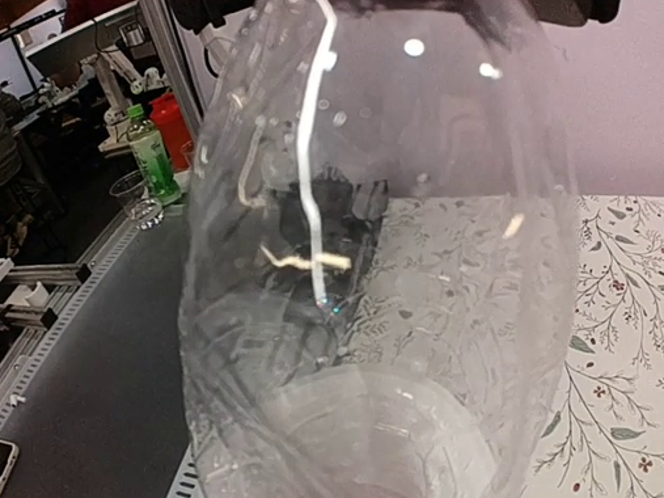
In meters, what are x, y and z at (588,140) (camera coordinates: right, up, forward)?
(0.390, 0.170, 0.593)

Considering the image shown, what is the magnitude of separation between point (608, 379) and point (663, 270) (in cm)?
19.1

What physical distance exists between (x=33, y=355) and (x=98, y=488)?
1.027 feet

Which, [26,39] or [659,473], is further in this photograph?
[26,39]

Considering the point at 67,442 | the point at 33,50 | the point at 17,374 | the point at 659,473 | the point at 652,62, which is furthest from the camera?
the point at 33,50

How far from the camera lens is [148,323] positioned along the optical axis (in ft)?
1.930

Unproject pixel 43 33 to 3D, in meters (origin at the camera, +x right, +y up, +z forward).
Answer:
(-2.453, 1.863, 2.972)

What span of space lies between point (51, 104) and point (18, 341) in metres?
3.258

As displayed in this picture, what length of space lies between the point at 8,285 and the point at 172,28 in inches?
24.60

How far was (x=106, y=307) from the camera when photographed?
0.641m

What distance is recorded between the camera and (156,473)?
396 millimetres

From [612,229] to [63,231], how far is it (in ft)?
10.697

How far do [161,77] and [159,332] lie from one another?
82.1 centimetres

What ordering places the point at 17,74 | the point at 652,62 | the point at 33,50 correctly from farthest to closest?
the point at 17,74 → the point at 33,50 → the point at 652,62

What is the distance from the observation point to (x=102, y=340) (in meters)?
0.583

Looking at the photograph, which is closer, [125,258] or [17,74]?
[125,258]

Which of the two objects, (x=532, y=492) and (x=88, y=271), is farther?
(x=88, y=271)

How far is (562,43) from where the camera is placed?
20.33 inches

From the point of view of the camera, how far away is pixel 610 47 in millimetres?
496

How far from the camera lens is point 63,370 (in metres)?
0.550

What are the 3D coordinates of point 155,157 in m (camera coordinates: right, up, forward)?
(-0.341, 0.178, 0.807)

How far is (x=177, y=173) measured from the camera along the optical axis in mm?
921

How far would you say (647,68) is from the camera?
49.4 centimetres
